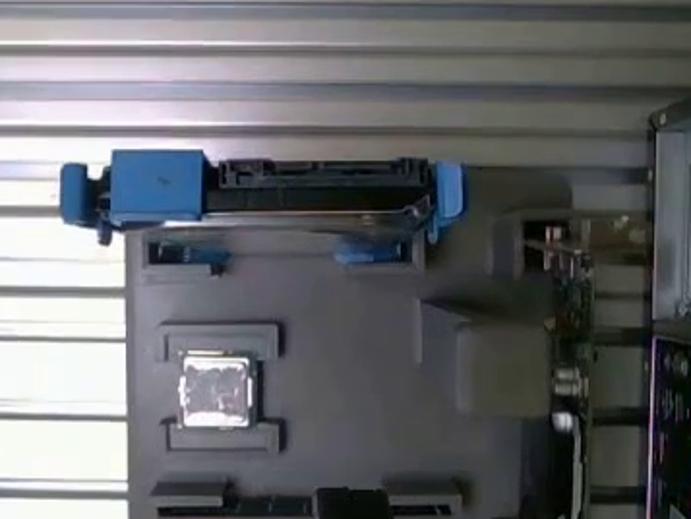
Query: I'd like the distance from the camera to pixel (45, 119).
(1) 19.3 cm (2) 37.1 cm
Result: (2) 37.1 cm
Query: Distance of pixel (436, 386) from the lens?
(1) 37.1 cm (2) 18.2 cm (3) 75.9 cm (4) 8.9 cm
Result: (1) 37.1 cm
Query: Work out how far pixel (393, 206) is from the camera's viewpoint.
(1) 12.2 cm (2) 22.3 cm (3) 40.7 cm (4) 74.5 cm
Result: (2) 22.3 cm
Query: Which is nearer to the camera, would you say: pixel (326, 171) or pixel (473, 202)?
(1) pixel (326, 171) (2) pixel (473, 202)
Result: (1) pixel (326, 171)
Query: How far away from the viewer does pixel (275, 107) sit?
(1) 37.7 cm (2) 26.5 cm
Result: (1) 37.7 cm
